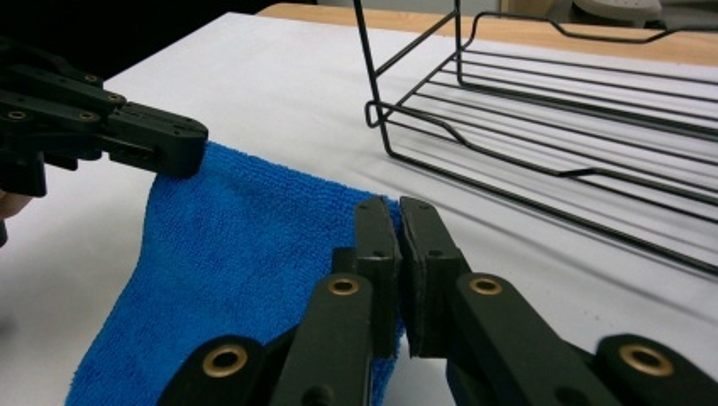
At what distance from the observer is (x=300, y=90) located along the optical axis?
377mm

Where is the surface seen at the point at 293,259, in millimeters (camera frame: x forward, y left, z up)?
(136, 24, -21)

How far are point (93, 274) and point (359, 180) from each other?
0.20 m

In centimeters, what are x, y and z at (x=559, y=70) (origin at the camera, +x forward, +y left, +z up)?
(30.6, -16.9, 11.1)

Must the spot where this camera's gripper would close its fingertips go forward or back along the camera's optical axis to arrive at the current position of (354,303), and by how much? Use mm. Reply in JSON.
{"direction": "back", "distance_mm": 52}

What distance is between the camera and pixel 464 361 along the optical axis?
67 mm

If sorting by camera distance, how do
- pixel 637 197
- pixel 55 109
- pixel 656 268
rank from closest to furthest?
pixel 55 109, pixel 656 268, pixel 637 197

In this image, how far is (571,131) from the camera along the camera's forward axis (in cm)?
25.5

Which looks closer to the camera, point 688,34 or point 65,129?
point 65,129

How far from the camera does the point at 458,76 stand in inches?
12.38

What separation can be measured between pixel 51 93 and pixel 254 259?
0.411 ft

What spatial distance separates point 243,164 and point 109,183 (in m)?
0.24

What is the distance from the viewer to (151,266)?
0.582 ft

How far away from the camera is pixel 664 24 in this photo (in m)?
1.35

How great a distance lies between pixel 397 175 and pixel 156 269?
159 millimetres

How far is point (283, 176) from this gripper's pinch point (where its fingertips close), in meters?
0.06

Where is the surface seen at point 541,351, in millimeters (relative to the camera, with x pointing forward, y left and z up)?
(51, -26, -21)

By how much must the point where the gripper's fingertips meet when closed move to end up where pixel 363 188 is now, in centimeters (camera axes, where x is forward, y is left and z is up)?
(14.6, 0.5, 1.6)

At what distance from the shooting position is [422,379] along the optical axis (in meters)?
0.17

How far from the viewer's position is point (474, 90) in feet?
1.03

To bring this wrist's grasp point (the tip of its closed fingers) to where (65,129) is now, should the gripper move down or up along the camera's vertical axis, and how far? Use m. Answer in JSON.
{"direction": "up", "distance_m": 0.037}

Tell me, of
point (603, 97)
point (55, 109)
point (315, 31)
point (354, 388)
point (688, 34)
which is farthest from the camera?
point (315, 31)

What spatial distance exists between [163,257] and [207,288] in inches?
1.20

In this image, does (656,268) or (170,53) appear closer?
(656,268)

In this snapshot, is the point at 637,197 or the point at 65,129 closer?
the point at 65,129

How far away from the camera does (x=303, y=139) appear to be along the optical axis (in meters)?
0.32

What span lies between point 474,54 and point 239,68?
27.5 cm
